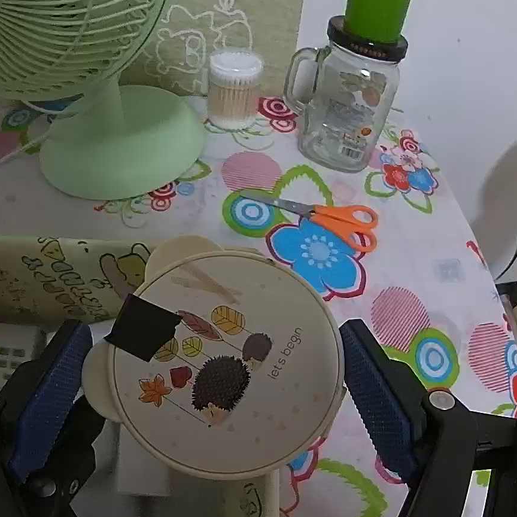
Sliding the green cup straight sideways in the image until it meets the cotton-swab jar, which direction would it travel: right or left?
left

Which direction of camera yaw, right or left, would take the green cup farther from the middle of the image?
left

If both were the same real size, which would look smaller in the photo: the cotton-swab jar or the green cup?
the cotton-swab jar

